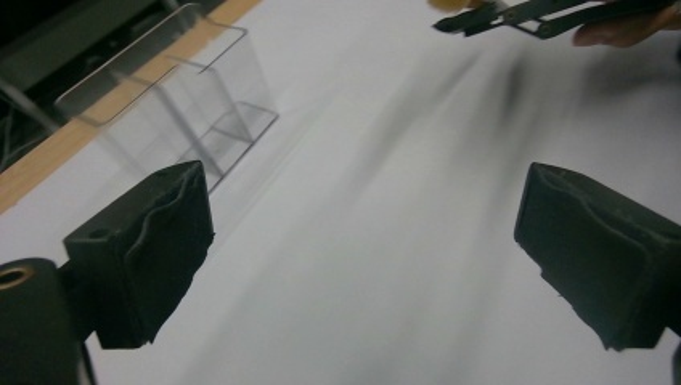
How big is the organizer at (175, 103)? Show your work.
Physical span: about 12.9 cm
Opposite edges: (120, 158), (246, 32)
Apparent span = sqrt((246 - 120)^2 + (158 - 32)^2) = 178 px
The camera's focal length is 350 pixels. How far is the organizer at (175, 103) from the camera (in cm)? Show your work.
Depth = focal length * physical span / apparent span = 350 * 12.9 / 178 = 25.4 cm
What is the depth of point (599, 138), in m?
0.262
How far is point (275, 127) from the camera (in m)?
0.330
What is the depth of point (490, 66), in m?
0.331
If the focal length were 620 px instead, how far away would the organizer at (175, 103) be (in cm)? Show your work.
Depth = focal length * physical span / apparent span = 620 * 12.9 / 178 = 44.9 cm
